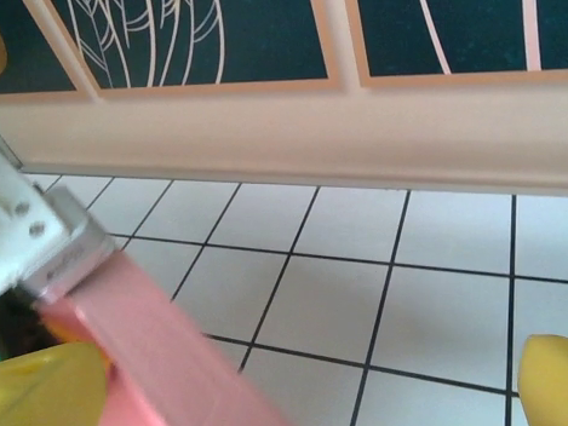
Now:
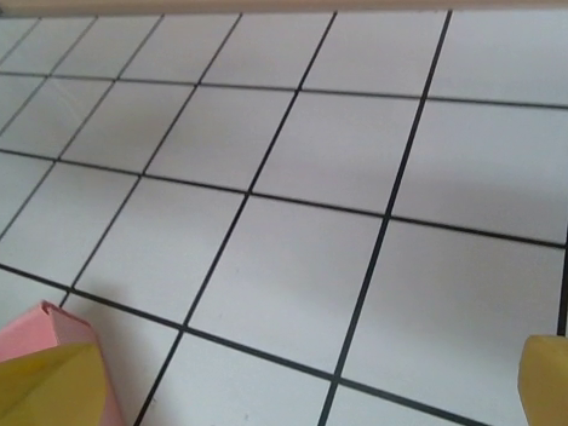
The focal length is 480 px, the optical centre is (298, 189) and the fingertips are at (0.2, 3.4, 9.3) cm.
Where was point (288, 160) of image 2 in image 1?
[284, 314]
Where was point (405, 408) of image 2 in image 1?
out of view
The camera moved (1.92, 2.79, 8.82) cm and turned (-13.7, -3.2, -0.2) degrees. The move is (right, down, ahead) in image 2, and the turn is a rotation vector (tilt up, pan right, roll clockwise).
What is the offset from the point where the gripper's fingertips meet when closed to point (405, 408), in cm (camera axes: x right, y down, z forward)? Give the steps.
Match in image 1: out of view, so can't triangulate
Depth by eye ≈ 23.0 cm
Right of the camera = (x − centre x) × depth / focal length = (405 − 298) × 23.0 / 480 = 5.1 cm
Down from the camera = (y − centre y) × depth / focal length = (408 − 189) × 23.0 / 480 = 10.5 cm
Offset = (right, down, depth) − fingertips = (5.1, 10.5, 23.0) − (0.2, 3.4, 9.3) = (4.9, 7.1, 13.7) cm
If I closed now, would that point be between the fingertips? no
